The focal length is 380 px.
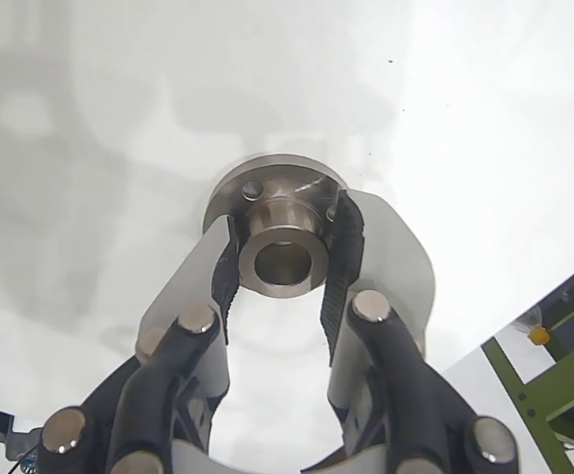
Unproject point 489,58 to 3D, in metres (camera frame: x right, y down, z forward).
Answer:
(0.058, -0.052, 0.105)

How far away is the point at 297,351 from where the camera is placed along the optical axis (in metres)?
0.178

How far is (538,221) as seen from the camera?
14.0cm

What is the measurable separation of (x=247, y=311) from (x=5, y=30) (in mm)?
123

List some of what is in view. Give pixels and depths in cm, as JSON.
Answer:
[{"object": "white table", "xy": [508, 58], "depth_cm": 10.5}, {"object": "small metal flanged sleeve", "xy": [271, 187], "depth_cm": 12.2}]

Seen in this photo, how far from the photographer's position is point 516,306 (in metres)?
0.167

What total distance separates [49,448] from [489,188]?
0.141 m

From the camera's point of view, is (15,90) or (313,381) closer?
(15,90)

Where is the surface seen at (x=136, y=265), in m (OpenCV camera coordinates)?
(-0.058, 0.011, 0.145)

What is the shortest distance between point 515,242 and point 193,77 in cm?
13.1

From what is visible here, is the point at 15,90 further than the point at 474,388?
No

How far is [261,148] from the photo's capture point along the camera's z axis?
119 millimetres

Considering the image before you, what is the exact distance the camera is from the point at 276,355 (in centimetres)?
17.9

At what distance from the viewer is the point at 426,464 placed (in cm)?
5.8

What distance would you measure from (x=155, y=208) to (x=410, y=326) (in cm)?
9.1

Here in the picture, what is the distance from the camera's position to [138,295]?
0.507ft

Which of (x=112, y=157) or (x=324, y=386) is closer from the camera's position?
(x=112, y=157)

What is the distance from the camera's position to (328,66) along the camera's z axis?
0.346ft
